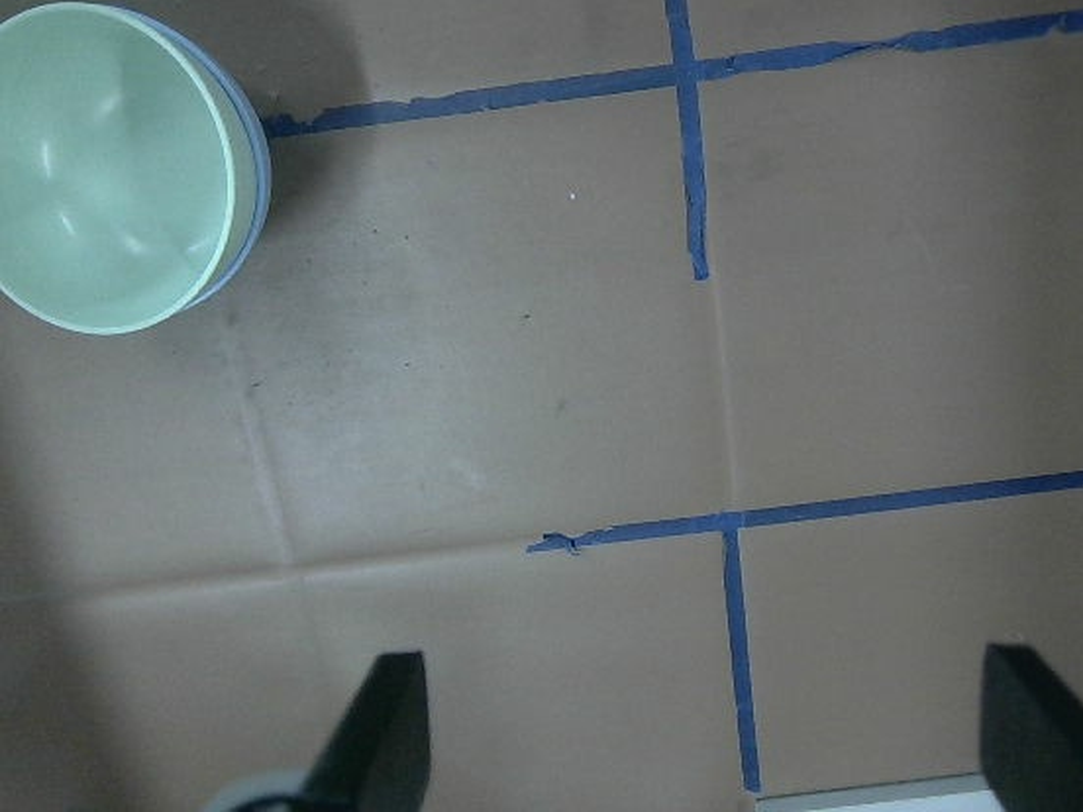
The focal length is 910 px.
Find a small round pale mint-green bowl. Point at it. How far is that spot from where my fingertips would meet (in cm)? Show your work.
Where the fingertips would meet: pixel (701, 676), depth ≈ 16.0 cm
Small round pale mint-green bowl: pixel (132, 144), depth ≈ 43.0 cm
Forward = object depth − fingertip depth = 43.0 − 16.0 = 27.0 cm
Right of the fingertips ≈ -25.2 cm
Down from the fingertips ≈ -15.1 cm
Distance = √(forward² + right² + down²) = √(27.0² + (-25.2)² + (-15.1)²) = 39.9 cm
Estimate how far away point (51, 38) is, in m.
0.381
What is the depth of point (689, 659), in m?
0.524
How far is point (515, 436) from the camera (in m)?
0.483
